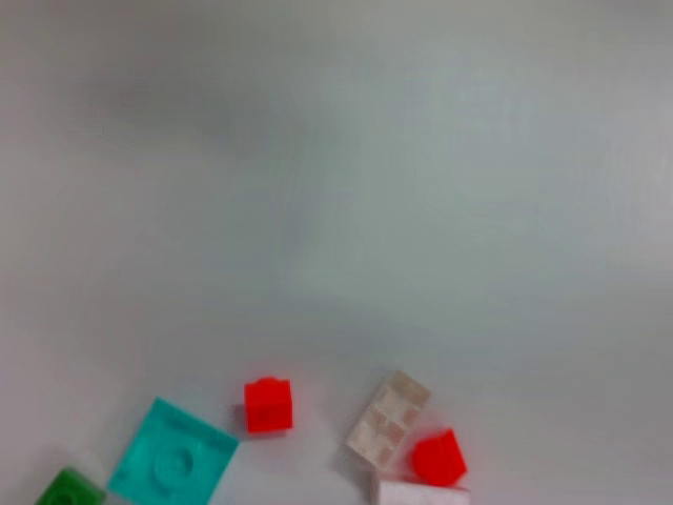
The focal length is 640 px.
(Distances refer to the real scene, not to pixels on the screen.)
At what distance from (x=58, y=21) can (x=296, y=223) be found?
0.124 metres

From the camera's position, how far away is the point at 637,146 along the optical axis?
0.878 feet

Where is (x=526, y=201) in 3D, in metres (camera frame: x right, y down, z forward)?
(0.078, -0.022, 0.256)

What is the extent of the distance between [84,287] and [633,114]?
0.230 metres

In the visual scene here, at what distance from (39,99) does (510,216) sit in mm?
187

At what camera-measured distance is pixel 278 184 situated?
0.248m

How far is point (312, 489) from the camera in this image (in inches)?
8.74

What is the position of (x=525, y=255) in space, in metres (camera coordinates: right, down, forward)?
(0.076, 0.000, 0.251)

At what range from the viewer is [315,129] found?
0.255 meters

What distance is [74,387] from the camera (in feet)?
0.729

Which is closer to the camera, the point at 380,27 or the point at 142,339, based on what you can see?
the point at 142,339

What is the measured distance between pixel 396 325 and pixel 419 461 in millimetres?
48

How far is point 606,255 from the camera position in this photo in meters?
0.254

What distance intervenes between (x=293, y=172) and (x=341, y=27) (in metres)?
0.067

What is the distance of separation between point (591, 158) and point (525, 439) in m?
0.116

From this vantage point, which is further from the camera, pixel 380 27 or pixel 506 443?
pixel 380 27

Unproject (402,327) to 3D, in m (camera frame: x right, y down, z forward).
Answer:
(0.027, 0.027, 0.239)

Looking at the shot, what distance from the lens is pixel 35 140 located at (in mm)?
242

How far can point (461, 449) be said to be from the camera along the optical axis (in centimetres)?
23.0

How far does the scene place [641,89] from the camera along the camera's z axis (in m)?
0.274
